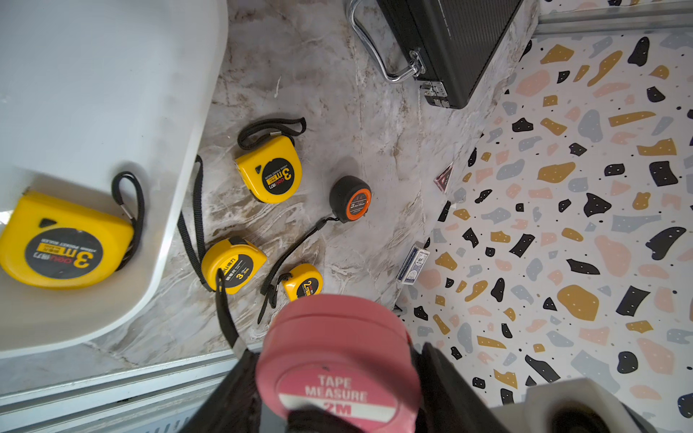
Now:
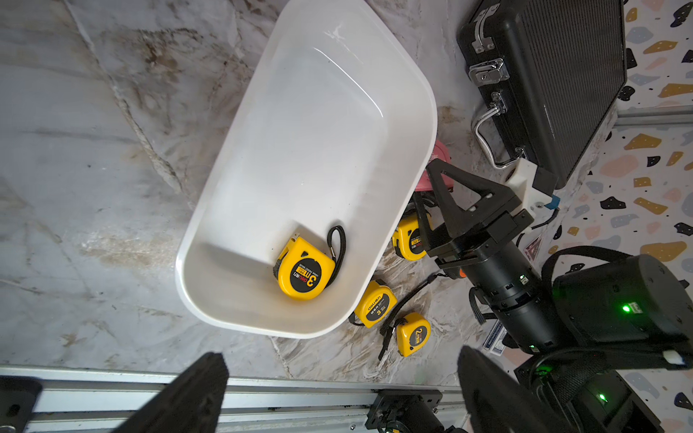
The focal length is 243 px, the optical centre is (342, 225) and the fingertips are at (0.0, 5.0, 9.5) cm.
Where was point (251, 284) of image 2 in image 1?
out of view
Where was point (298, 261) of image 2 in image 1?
[36, 234]
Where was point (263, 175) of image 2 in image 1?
out of view
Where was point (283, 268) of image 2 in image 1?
[5, 250]
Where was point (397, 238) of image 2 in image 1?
[244, 178]
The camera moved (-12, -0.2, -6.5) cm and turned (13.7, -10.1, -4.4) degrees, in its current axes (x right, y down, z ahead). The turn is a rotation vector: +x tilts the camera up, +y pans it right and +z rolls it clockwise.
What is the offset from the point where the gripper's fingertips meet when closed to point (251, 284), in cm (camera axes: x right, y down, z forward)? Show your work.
Match in image 1: out of view, so can't triangulate
Estimated depth ≈ 24.4 cm
Right of the camera ≈ -9.1 cm
Down from the camera ≈ 5.6 cm
From the fingertips = (right, down, depth) - fingertips = (-9.1, 5.6, 24.4) - (0.0, 5.0, 9.5) = (-9.1, 0.6, 14.9) cm
Is that point where the fingertips would close? no
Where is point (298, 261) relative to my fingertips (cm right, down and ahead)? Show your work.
Match in image 1: (36, 234)
Lens distortion: small
Without the rotation = (36, 234) rotated by (-13.7, 10.1, 4.4) degrees = (120, 268)
Disparity in x = 120 - 298 = -178 px
Pixels from centre = 120 - 342 = -222 px
Depth = (focal length × move right - pixels from centre × move ahead) / disparity = (243 × (-12) - (-222) × (-6.5)) / (-178) = (-2916 - 1443) / (-178) = -4359 / (-178) = 24.5 cm
Right of the camera ≈ -4.4 cm
Down from the camera ≈ 3.4 cm
From the fingertips = (right, down, depth) - fingertips = (-4.4, 3.4, 24.5) - (0.0, 5.0, 9.5) = (-4.4, -1.6, 15.0) cm
Is that point where the fingertips would close? no
